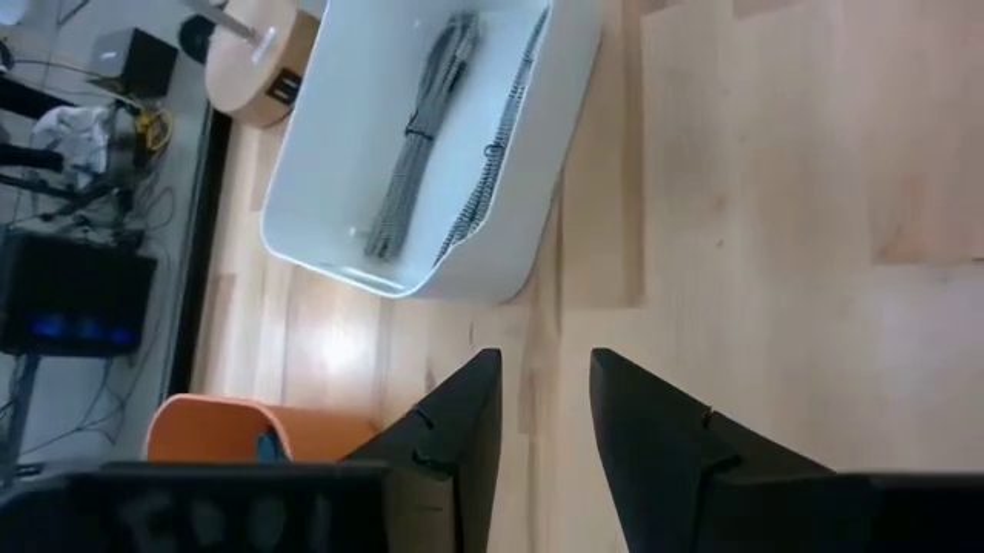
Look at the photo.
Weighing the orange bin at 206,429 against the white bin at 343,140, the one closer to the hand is the white bin.
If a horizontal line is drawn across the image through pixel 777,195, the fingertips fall below it.
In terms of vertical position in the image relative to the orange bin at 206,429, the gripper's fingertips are further up.
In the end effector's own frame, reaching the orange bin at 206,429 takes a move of 201 mm left, 147 mm down and 174 mm forward.
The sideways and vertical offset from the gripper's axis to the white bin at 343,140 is 104 mm left and 33 mm up.
